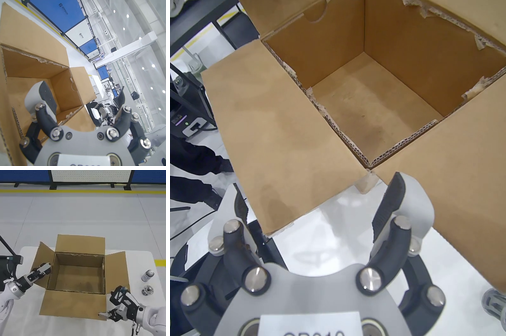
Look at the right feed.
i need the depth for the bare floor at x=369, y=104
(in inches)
Around 14.3 inches
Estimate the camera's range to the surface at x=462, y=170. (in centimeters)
Around 14.7 centimeters
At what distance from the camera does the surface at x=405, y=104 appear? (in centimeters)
Around 35.0 centimeters
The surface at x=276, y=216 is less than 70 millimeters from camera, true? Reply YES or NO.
NO
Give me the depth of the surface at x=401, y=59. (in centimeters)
Around 31.2 centimeters
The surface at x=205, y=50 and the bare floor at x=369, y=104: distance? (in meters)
Around 2.152 meters
